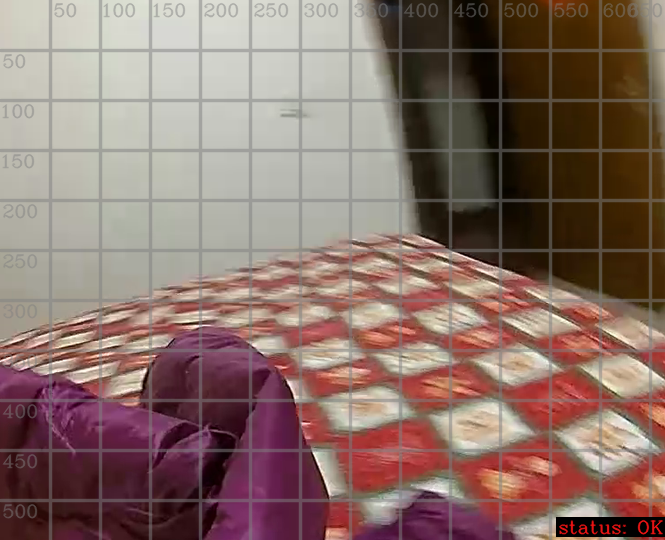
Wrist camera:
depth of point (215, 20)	6.9 feet
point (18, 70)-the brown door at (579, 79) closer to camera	point (18, 70)
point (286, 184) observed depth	7.6 feet
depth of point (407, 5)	12.9 feet
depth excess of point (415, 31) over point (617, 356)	11.2 feet
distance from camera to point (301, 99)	7.5 feet
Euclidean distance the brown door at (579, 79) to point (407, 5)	7.0 feet
